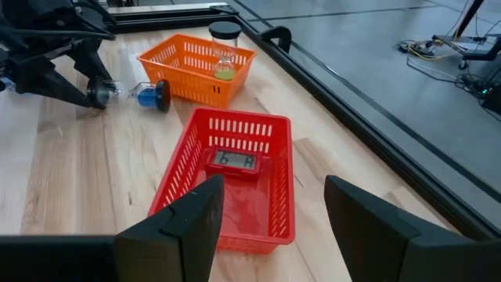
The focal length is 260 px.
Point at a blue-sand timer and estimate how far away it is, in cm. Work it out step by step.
Pixel: (106, 91)
Edges: (87, 94), (170, 96)
Size in pixels = sqrt((170 - 87)^2 + (96 - 94)^2) = 83 px
Real size ≈ 10.8 cm
Depth = focal length * real size / size in pixels = 260 * 10.8 / 83 = 33.8 cm
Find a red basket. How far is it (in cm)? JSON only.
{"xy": [246, 235], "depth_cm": 19.5}
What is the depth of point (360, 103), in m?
2.08
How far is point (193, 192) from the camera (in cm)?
8.6
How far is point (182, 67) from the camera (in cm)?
47.0
